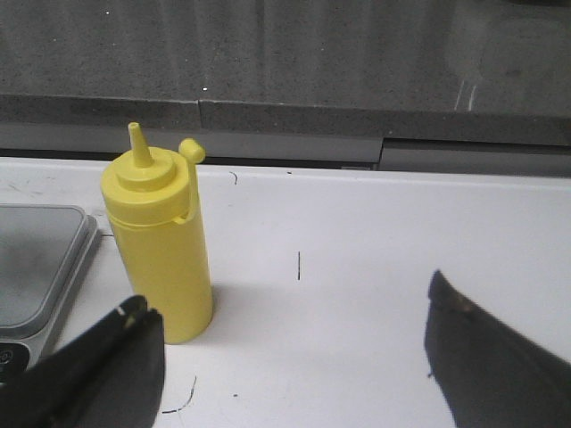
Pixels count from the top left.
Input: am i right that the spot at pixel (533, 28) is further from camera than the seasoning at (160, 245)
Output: Yep
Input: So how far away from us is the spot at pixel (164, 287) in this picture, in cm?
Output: Close to 32.3 cm.
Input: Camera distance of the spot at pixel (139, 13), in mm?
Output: The camera is 717 mm from the spot at pixel (139, 13).
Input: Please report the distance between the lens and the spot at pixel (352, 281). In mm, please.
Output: Approximately 433 mm.
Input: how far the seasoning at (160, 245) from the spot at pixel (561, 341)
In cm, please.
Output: About 35.4 cm, straight-line.
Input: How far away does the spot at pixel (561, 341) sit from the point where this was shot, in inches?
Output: About 15.4 in.
